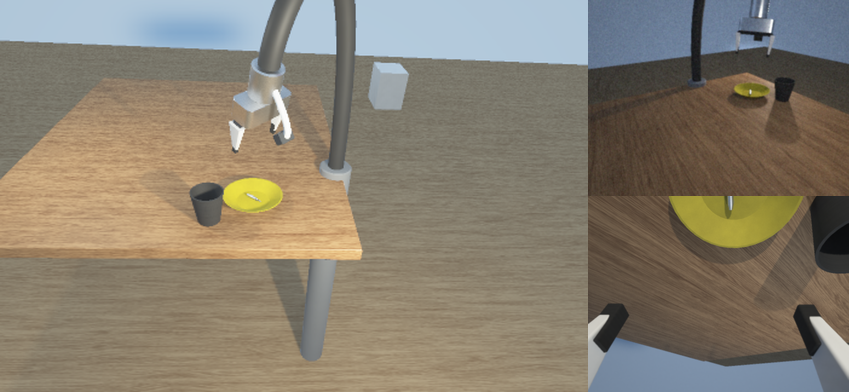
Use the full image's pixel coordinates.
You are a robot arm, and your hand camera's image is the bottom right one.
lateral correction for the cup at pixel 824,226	right
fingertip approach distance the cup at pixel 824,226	9.0 centimeters
